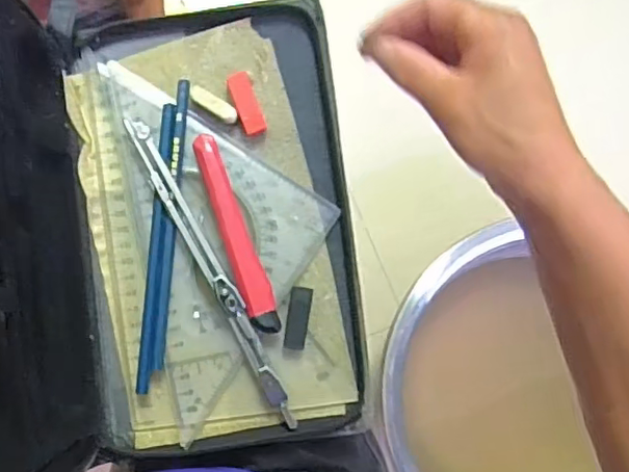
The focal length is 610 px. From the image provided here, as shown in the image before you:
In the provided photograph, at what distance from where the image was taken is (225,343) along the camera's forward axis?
361mm

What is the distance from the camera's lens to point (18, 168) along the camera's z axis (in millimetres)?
285

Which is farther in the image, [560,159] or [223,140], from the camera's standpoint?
[223,140]

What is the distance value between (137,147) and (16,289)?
0.125 metres

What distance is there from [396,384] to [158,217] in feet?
1.459

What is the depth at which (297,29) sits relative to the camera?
1.241ft

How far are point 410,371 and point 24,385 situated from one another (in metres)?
0.643

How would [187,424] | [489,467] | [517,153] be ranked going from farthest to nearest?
[489,467] → [187,424] → [517,153]

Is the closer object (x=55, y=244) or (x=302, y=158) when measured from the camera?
(x=55, y=244)

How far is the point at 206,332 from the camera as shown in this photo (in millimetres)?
362

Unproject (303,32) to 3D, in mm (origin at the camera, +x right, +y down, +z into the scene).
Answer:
(-9, -123, 379)

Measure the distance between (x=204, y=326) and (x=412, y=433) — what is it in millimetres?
550

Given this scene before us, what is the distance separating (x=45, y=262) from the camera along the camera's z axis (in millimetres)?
296

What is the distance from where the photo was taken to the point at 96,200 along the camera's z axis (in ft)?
1.191

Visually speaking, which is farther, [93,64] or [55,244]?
[93,64]

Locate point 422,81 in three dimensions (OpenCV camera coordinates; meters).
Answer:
(0.053, -0.079, 0.330)

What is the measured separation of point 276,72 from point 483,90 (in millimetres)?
126

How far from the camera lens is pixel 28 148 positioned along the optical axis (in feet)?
0.983

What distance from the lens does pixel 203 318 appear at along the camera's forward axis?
363 millimetres

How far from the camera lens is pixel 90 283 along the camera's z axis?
352 millimetres

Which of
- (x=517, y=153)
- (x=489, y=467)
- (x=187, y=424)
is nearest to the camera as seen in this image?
(x=517, y=153)

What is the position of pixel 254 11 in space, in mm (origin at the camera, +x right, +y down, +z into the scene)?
(-38, -137, 378)

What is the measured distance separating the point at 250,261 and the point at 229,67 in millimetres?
122
